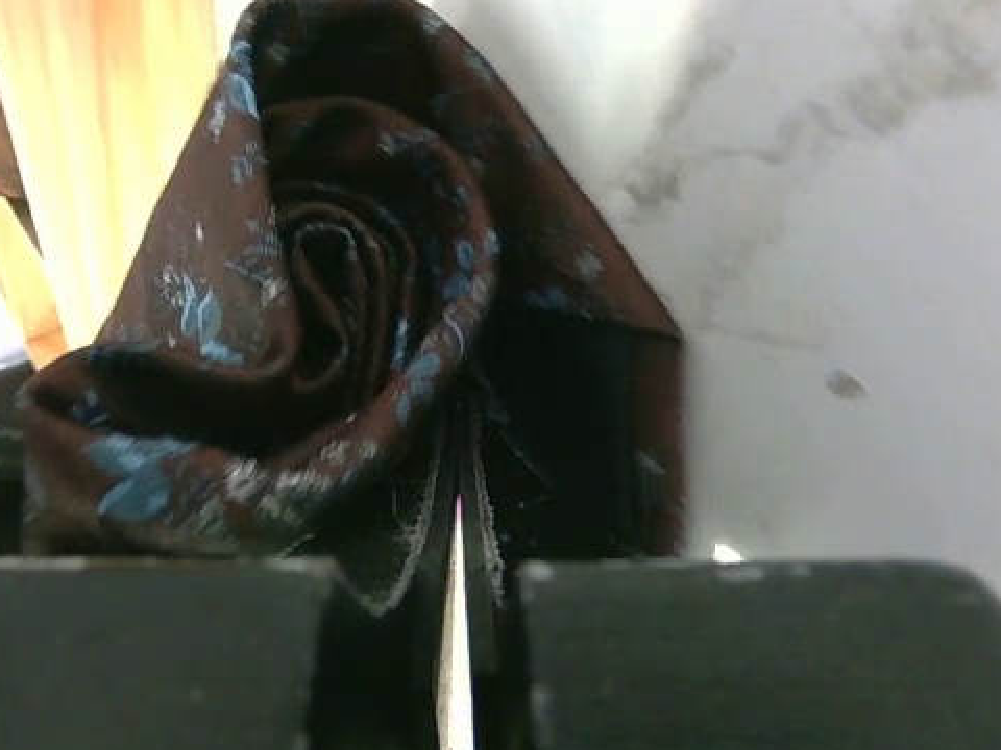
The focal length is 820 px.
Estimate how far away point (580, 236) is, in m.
0.113
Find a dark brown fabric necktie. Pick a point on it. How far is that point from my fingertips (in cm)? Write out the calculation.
Where the fingertips would meet: pixel (459, 410), depth ≈ 14.9 cm
Dark brown fabric necktie: pixel (378, 292), depth ≈ 11.6 cm
Ahead = object depth - fingertip depth = 11.6 - 14.9 = -3.3 cm
Right of the fingertips ≈ -1.1 cm
Down from the fingertips ≈ -2.1 cm
Distance = √(ahead² + right² + down²) = √((-3.3)² + (-1.1)² + (-2.1)²) = 4.1 cm
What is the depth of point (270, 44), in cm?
11.6
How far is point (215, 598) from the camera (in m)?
0.033
